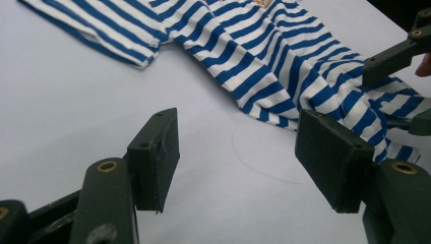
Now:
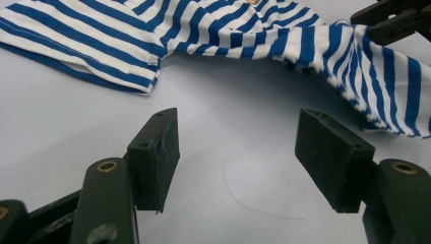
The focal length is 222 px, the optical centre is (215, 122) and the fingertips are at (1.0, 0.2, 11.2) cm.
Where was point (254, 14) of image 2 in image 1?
[263, 15]
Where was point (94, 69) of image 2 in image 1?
[102, 40]
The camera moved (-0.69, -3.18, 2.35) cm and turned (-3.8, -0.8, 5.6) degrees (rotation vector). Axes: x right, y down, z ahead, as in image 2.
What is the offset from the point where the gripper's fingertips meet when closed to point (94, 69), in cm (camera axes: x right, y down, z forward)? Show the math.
Match in image 1: (102, 40)
Lens distortion: small
With the camera's turn undone = (102, 40) rotated by (3.8, 0.8, -5.6) degrees = (95, 35)
Parallax in y = 35 − 69 = -34 px
Pixels from centre = 35 − 122 = -87 px
Depth = (focal length × move down − pixels from centre × move ahead) ÷ parallax = (222 × (-3.18) − (-87) × 2.35) ÷ (-34) = (-705.96 − (-204.45)) ÷ (-34) = -501.51 ÷ (-34) = 14.8 cm
Right of the camera = (x − centre x) × depth ÷ focal length = (94 − 215) × 14.8 ÷ 222 = -8.1 cm
Down from the camera = (y − centre y) × depth ÷ focal length = (69 − 122) × 14.8 ÷ 222 = -3.5 cm
From the fingertips = (right, down, depth) − fingertips = (-8.1, -3.5, 14.8) − (1.0, 0.2, 11.2) = (-9.1, -3.7, 3.6) cm
Would the fingertips close on that exact spot? no
